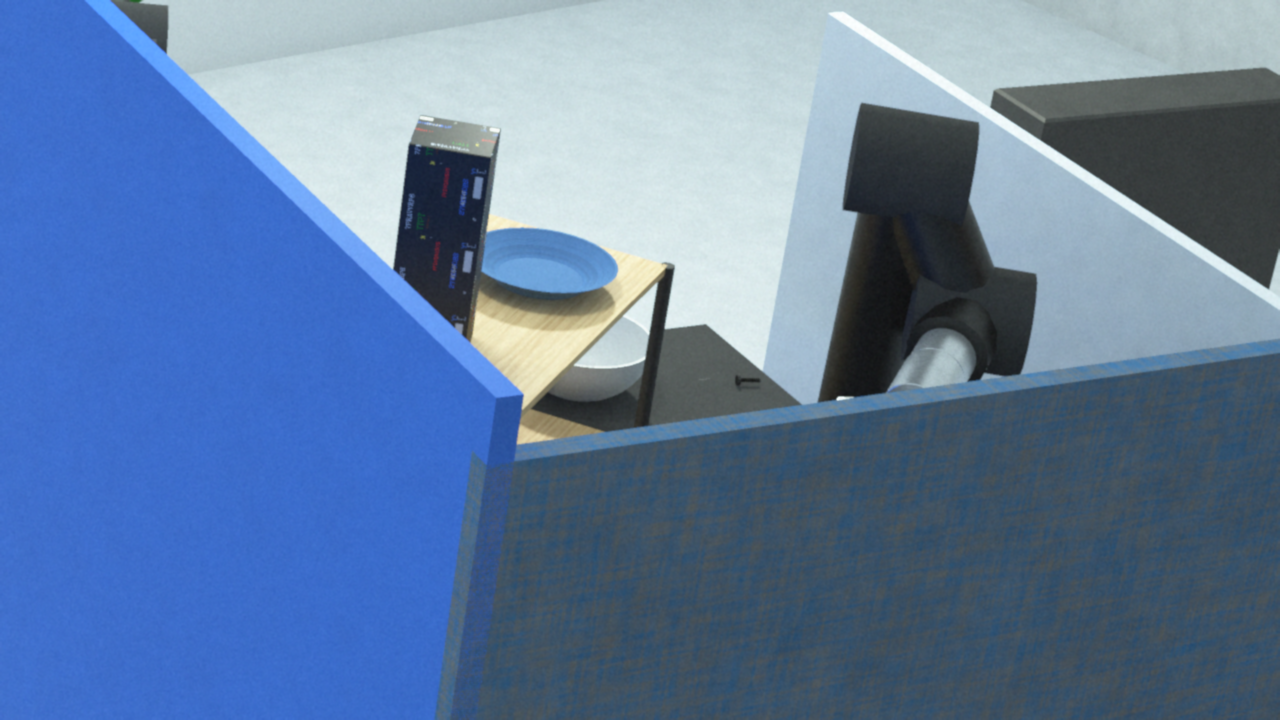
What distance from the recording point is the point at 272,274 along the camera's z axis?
7.287 feet

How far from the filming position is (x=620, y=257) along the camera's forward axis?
3138 millimetres

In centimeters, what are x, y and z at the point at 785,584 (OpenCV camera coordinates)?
(10.1, 15.6, 215.9)

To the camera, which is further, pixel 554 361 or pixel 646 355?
pixel 646 355

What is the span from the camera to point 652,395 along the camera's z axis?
319.7 cm

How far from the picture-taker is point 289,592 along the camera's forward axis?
2.25 m

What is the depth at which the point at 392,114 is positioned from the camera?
19.393 feet

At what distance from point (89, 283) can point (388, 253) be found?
2.81m

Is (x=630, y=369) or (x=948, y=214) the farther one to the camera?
(x=630, y=369)

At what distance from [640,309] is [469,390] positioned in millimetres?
3307

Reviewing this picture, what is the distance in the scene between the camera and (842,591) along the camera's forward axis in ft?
7.19

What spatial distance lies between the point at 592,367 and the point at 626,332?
13.5cm

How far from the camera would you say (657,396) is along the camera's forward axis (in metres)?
3.35

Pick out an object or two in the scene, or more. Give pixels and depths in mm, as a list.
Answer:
- box [447,215]: 2794 mm

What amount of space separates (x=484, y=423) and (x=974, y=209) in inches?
53.83

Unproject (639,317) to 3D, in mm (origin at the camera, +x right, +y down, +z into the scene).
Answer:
(-1, -72, 5255)

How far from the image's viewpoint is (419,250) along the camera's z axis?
2811 millimetres

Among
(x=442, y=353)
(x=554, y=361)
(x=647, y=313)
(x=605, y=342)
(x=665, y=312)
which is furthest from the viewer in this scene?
(x=647, y=313)
